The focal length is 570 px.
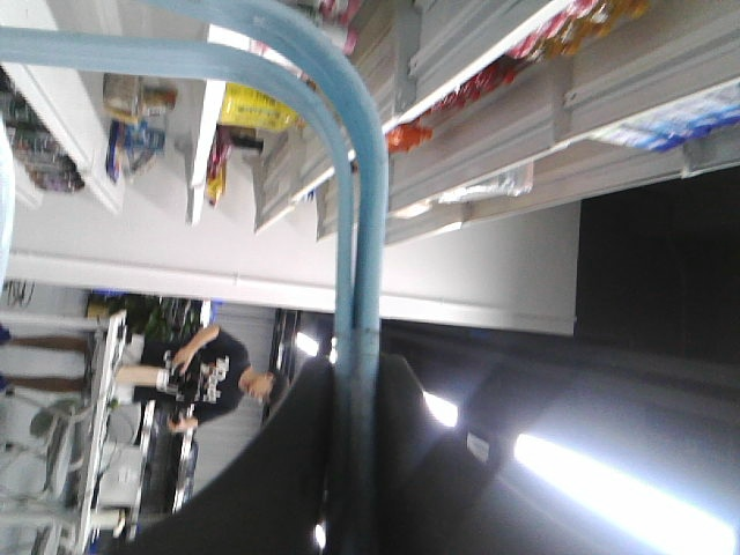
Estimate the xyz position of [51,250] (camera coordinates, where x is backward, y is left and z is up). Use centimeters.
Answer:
(-247.0, 130.7, 0.9)

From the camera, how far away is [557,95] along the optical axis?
1001mm

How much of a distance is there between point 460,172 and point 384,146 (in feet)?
4.134

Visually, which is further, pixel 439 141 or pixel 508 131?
pixel 439 141

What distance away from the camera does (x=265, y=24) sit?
0.127 metres

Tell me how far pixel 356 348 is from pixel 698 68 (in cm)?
81.9

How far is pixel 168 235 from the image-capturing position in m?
2.607

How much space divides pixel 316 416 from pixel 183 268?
8.689ft

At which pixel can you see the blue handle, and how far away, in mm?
(368, 208), 126 mm

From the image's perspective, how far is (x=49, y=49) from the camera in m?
0.138

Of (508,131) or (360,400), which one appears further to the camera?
(508,131)

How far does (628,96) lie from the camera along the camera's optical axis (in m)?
0.864

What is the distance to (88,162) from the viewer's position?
1.514m

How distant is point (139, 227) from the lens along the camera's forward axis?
2576 mm

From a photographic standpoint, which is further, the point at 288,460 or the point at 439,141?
the point at 439,141

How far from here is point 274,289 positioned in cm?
273.8

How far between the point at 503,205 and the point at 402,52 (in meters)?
0.882

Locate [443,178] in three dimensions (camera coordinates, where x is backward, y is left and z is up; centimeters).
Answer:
(-142.3, -21.7, 18.4)
